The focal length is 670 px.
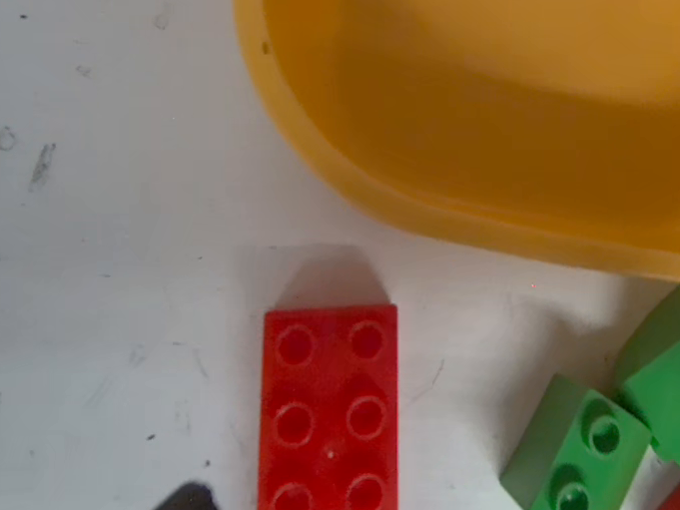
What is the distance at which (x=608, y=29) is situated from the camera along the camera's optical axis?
0.640 feet

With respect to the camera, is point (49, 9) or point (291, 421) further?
point (49, 9)

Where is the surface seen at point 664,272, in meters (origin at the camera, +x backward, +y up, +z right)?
(-0.130, -0.005, 0.066)

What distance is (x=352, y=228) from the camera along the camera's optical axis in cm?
19.7

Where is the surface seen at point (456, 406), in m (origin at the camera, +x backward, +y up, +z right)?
(-0.196, -0.039, 0.034)

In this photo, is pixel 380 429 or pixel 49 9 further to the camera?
pixel 49 9

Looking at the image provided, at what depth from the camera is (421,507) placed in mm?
195

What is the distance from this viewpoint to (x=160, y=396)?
0.643ft

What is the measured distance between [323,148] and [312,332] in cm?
5.5

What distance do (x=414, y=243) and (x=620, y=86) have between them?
7.9cm

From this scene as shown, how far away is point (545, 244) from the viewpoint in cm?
13.0

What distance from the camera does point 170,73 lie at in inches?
7.80

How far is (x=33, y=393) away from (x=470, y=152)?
12.0 centimetres

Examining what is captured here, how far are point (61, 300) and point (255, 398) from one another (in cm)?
5.2

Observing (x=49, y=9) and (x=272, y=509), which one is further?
(x=49, y=9)

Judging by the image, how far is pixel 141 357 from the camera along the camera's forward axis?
0.643 feet

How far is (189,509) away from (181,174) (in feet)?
0.359

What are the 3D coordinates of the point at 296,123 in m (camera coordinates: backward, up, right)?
(-0.131, 0.023, -0.007)

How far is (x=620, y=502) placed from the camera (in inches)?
6.82

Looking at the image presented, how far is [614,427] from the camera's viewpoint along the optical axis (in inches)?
6.48

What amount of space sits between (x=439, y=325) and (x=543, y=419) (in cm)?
3.7
